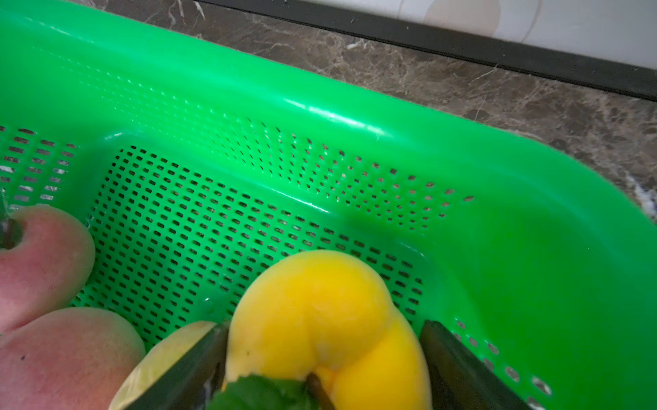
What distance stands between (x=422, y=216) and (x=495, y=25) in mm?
176

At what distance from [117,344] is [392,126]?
0.647 feet

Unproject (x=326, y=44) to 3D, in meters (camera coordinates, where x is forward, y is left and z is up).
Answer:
(0.191, 0.000, 0.122)

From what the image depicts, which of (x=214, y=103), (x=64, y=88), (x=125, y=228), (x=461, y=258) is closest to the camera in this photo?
(x=214, y=103)

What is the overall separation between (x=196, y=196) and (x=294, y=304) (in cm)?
15.1

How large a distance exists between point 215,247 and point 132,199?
0.281ft

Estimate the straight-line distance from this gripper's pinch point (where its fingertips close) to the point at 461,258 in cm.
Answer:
7.9

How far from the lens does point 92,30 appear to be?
100 millimetres

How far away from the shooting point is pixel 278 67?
0.275 ft

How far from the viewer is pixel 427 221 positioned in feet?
0.401

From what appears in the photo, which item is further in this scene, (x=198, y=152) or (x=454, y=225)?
(x=198, y=152)

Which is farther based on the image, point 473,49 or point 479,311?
point 473,49

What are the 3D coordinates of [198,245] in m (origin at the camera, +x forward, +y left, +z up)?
(0.185, 0.103, -0.032)

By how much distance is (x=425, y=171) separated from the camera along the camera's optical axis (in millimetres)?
81

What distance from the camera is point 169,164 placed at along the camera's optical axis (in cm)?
19.4

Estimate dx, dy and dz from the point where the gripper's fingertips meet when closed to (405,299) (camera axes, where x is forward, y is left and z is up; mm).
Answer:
(61, -53, -11)

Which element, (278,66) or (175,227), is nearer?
(278,66)

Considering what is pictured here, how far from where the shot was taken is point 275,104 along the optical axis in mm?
86

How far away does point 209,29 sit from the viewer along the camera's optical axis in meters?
0.209

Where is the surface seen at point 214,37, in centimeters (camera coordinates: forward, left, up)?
(20.7, 10.2, 14.0)

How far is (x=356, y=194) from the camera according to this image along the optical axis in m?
0.134

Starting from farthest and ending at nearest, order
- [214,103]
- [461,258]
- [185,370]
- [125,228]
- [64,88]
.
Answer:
[125,228] > [64,88] > [461,258] > [214,103] > [185,370]

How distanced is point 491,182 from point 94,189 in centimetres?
28.8

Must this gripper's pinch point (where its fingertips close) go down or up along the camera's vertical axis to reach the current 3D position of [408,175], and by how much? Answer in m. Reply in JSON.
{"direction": "up", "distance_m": 0.060}

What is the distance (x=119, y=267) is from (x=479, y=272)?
257 millimetres

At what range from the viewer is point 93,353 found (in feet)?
0.431

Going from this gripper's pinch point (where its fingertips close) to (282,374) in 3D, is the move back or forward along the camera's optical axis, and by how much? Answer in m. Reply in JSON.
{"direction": "back", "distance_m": 0.028}
